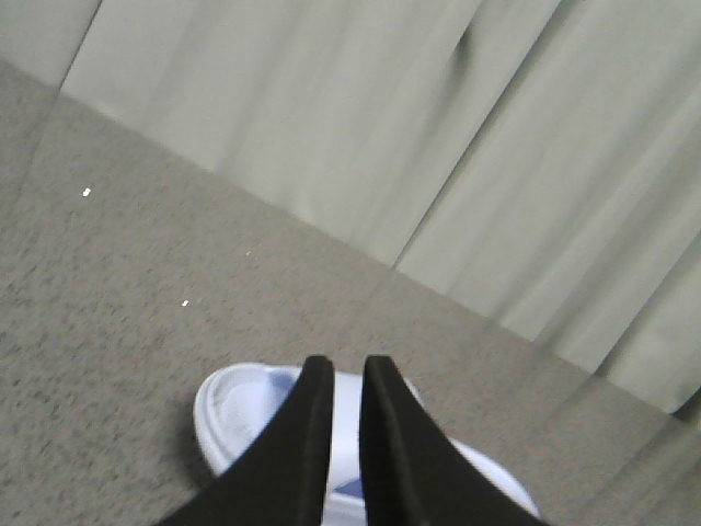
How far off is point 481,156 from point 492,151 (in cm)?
1.4

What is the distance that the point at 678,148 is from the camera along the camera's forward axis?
2.351ft

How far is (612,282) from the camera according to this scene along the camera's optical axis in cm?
80.2

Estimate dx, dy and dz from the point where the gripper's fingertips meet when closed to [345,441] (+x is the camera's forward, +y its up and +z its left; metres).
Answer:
(0.161, -0.069, 0.003)

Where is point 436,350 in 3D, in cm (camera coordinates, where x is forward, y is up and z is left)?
(56.7, -11.4, -8.9)

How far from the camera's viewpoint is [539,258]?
0.769 meters

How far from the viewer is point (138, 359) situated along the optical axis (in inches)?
12.24

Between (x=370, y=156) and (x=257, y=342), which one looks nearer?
(x=257, y=342)

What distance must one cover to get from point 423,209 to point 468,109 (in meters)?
0.136

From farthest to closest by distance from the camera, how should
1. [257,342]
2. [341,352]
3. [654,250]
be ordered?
[654,250], [341,352], [257,342]

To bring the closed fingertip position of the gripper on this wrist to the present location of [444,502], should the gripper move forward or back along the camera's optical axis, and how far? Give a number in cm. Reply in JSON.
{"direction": "back", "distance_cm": 5.0}

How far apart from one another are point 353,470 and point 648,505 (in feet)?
1.372

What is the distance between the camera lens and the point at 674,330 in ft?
2.808

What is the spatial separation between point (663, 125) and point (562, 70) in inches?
6.63

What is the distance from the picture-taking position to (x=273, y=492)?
67 millimetres

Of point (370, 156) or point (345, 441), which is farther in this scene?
point (370, 156)

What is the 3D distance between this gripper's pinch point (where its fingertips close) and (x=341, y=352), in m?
0.338

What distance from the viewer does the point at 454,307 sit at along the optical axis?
728 millimetres

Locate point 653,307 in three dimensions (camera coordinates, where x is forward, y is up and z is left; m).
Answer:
(0.851, -0.103, -0.472)

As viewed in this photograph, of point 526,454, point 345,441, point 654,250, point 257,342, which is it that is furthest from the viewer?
point 654,250

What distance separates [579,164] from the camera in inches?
28.64

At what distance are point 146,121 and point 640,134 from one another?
615 mm

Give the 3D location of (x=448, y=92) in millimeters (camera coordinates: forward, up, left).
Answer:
(654, 180, -118)

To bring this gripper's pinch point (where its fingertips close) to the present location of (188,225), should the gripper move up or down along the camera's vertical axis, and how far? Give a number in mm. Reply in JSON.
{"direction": "up", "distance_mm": 47}

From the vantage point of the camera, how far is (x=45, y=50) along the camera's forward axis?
563 mm

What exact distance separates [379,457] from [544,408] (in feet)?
1.888

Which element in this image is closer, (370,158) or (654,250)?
(370,158)
